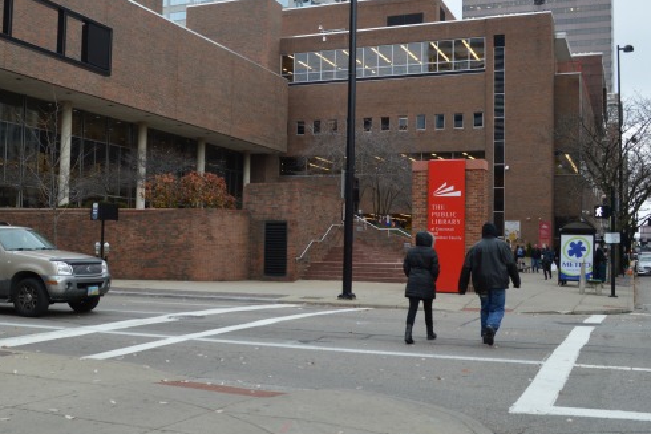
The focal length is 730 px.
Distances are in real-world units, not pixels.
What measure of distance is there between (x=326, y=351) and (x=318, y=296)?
9779mm

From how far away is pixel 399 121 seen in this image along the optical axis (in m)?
60.7

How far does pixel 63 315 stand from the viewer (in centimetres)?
1436

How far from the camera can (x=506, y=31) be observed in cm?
5971

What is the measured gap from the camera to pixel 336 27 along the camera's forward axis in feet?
241

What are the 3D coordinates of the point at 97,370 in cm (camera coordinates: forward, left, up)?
(809, 257, -174)

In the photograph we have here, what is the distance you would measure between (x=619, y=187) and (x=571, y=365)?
115 ft

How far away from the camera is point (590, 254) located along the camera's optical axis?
91.0 feet

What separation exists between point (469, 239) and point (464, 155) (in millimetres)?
38234

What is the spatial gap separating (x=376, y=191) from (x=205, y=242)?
28.3 meters

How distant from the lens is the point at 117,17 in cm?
3842

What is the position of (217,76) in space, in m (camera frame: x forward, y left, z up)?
(48.45, 7.24, 9.42)

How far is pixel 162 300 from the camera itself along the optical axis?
18985mm

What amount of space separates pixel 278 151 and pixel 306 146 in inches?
101

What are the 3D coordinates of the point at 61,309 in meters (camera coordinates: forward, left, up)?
(15.35, 5.68, -2.01)

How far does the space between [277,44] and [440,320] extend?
52.1m

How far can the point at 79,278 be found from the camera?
13918 mm

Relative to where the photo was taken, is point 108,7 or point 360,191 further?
point 360,191

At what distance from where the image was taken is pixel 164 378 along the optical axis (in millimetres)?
7922

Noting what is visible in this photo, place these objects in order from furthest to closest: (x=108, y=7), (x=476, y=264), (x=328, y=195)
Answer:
(x=108, y=7) > (x=328, y=195) > (x=476, y=264)

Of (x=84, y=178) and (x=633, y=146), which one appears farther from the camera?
(x=633, y=146)

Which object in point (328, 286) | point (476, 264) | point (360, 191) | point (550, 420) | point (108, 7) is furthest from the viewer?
point (360, 191)

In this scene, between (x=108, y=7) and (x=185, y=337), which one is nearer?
(x=185, y=337)
